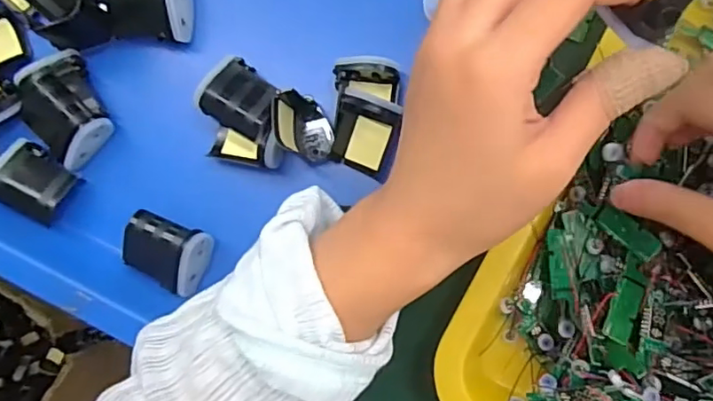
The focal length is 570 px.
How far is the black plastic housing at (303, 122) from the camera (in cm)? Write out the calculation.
Edge pixels: (307, 96), (307, 162)
Real size ≈ 3.6 cm
Size in the image = 162 - 96 = 66 px
Depth = focal length × real size / size in the image = 570 × 3.6 / 66 = 31.1 cm
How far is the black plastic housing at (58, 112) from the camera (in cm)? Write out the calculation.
Edge pixels: (34, 61), (85, 167)
Real size ≈ 6.5 cm
Size in the image = √((85 - 34)² + (167 - 61)²) = 118 px
Depth = focal length × real size / size in the image = 570 × 6.5 / 118 = 31.4 cm
